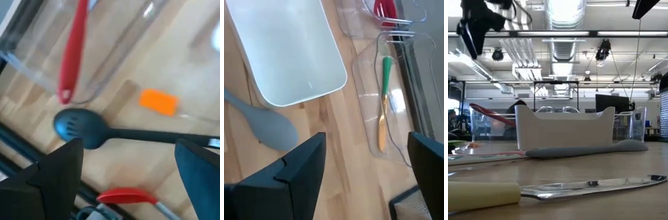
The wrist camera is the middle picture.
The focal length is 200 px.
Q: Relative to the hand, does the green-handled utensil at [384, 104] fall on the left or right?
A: Right for the green-handled utensil at [384, 104].
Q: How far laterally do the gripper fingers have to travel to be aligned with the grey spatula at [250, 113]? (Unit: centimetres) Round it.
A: Approximately 18 centimetres to the left.
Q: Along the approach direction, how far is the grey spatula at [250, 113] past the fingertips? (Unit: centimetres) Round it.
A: Roughly 20 centimetres.
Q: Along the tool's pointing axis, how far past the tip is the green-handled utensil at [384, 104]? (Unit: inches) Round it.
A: Close to 14 inches.
